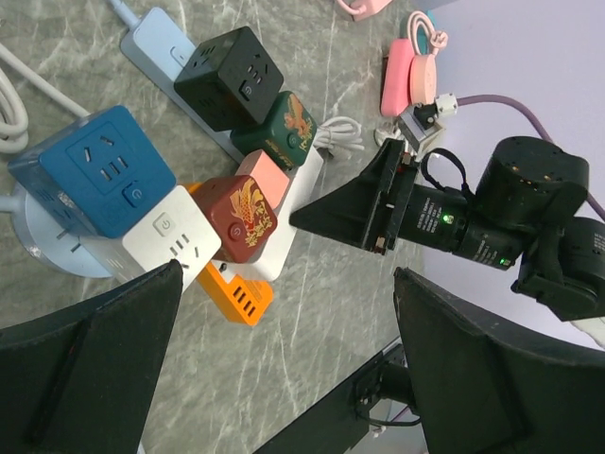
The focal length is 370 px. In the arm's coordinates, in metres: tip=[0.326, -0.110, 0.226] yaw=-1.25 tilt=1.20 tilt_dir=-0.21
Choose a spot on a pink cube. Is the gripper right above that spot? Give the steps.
Pink cube: at (257, 165)
Going straight down, the gripper lands at: (119, 262)
Error right in the picture ≈ 0.120 m
Error up in the picture ≈ 0.085 m
Picture right, in the arm's axes = (cos(yaw), sin(yaw)) = (cos(-1.25), sin(-1.25)) = (0.315, -0.949)
Picture up, in the arm's axes = (-sin(yaw), cos(yaw)) = (0.949, 0.315)
Move = error right × picture right + error up × picture up = 0.120 × (0.315, -0.949) + 0.085 × (0.949, 0.315) = (0.118, -0.087) m
Goal = tip + move = (0.326, -0.110) + (0.118, -0.087) = (0.444, -0.197) m
Distance to move = √(0.118² + (-0.087)²) = 0.147 m
Lined up (within 0.02 m)? 0.147 ≥ 0.02, so no
